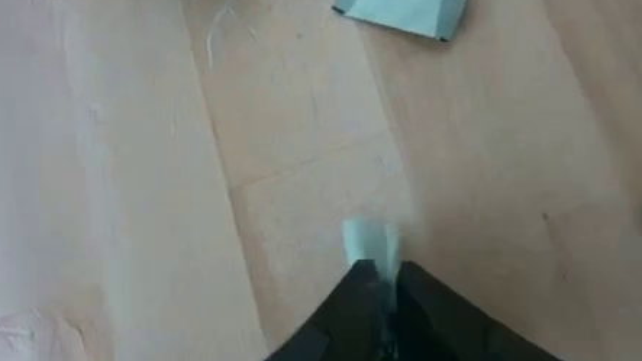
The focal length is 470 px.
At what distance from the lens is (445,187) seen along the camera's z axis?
4.29 inches

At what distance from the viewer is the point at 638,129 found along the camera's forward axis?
3.88 inches

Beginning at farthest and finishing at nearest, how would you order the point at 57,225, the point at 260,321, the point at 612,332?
the point at 57,225 > the point at 260,321 > the point at 612,332

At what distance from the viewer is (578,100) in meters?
0.103

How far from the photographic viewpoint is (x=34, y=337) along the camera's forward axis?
0.450 feet

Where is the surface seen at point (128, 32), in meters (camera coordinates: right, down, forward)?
(-0.057, -0.043, 0.143)

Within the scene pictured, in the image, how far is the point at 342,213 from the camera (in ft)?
0.378

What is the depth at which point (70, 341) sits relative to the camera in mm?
133

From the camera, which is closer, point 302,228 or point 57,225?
point 302,228

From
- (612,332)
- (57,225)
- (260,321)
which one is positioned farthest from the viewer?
(57,225)

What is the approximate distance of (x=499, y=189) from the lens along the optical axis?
10.5 centimetres

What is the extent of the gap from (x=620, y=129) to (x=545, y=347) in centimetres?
5.0

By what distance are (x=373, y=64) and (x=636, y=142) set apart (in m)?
0.063

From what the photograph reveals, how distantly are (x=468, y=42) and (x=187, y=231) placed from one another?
86 mm

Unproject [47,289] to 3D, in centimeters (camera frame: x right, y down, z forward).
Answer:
(-7.9, 3.2, 13.8)

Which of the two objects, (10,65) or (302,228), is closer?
(302,228)

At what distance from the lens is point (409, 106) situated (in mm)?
114

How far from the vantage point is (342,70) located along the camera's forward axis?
121mm

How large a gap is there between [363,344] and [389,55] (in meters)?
0.076

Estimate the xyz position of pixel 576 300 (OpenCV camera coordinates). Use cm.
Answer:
(5.5, 2.6, 9.7)

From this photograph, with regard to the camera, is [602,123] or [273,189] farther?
[273,189]

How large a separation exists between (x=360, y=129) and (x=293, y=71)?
0.024 meters

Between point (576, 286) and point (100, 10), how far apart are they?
15.1cm
